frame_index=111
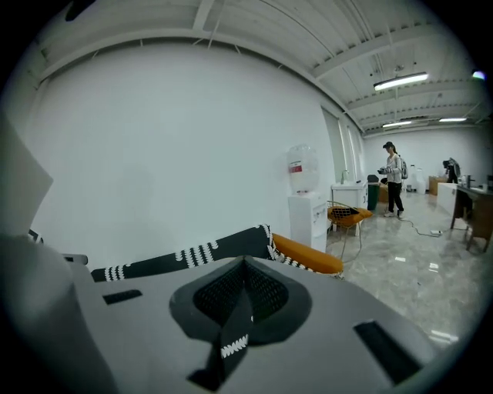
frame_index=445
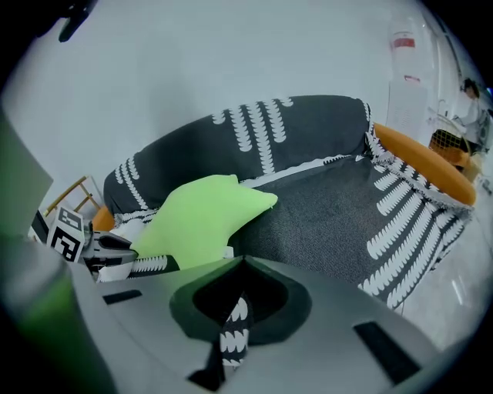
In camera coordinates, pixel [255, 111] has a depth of 356 millimeters.
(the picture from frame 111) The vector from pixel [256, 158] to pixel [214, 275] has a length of 1008 millimeters.
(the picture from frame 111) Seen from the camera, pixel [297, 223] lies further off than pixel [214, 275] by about 1055 millimeters.
